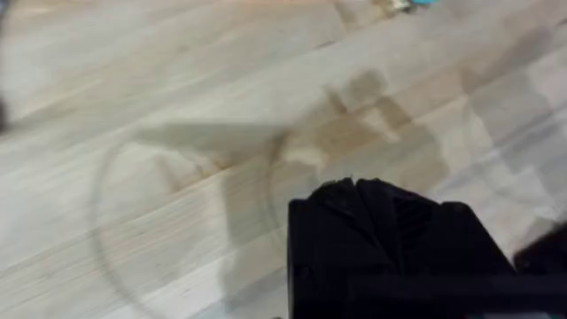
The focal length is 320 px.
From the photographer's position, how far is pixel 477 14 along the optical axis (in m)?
0.464

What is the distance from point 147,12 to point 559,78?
1.953 feet

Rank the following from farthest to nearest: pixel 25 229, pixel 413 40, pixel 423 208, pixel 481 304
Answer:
pixel 413 40 > pixel 25 229 > pixel 423 208 > pixel 481 304

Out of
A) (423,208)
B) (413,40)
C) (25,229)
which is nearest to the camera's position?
(423,208)

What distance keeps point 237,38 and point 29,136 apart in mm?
249

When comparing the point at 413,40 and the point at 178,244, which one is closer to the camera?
the point at 178,244

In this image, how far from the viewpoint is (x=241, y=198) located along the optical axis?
388 millimetres

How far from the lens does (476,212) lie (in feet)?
1.513

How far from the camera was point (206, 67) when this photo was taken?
14.90 inches

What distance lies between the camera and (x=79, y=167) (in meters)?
0.349

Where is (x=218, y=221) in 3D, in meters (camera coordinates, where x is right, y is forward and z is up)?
(-0.074, 0.382, -0.070)

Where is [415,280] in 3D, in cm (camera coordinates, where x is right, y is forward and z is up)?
(4.6, 10.9, -4.0)

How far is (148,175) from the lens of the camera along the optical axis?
0.365 m

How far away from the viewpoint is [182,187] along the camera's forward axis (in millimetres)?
373

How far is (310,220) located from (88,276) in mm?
317

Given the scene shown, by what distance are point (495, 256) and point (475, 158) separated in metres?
0.381

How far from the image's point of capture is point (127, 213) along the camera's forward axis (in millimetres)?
360

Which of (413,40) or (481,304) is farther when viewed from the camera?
(413,40)

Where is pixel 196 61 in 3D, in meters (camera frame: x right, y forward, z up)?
(-0.099, 0.376, 0.118)

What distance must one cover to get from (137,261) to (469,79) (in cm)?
49.7

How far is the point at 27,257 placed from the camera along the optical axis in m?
0.340

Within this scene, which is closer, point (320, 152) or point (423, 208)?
point (423, 208)

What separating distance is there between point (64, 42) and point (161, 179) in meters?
0.177
